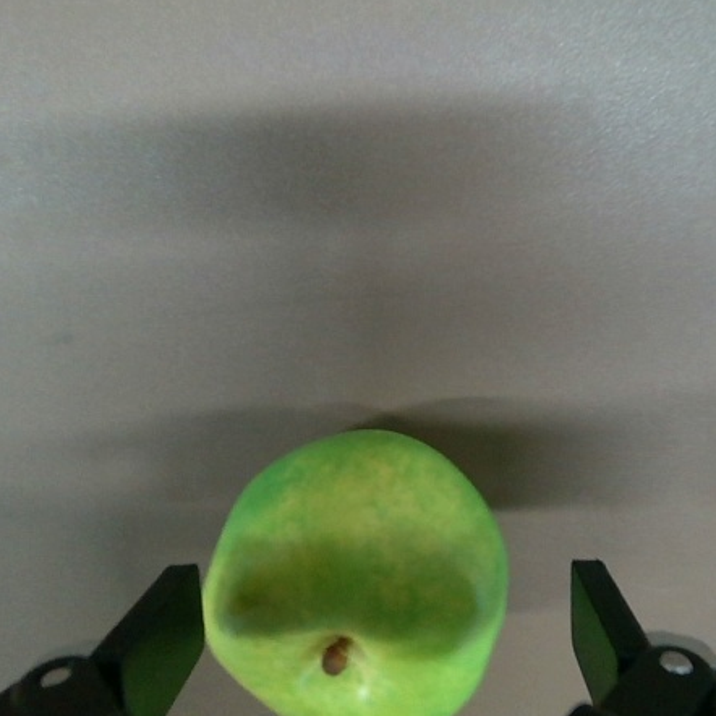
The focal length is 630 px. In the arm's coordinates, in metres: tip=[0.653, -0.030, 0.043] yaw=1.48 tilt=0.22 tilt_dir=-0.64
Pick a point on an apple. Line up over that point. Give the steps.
Apple: pixel (358, 585)
Going straight down, the gripper lands at: (387, 574)
Offset right in the image ≈ -0.003 m
Offset up in the image ≈ 0.012 m
Image right, in the arm's axes = (cos(yaw), sin(yaw)) = (cos(1.48), sin(1.48)) = (0.091, 0.996)
Image up, in the arm's axes = (-sin(yaw), cos(yaw)) = (-0.996, 0.091)
Move = offset right × image right + offset up × image up = -0.003 × (0.091, 0.996) + 0.012 × (-0.996, 0.091) = (-0.012, -0.002) m
New position = tip + move = (0.653, -0.030) + (-0.012, -0.002) = (0.641, -0.032) m
Distance to move = √((-0.012)² + (-0.002)²) = 0.012 m
Lined up to begin with (within 0.02 m)? 0.012 < 0.02, so yes
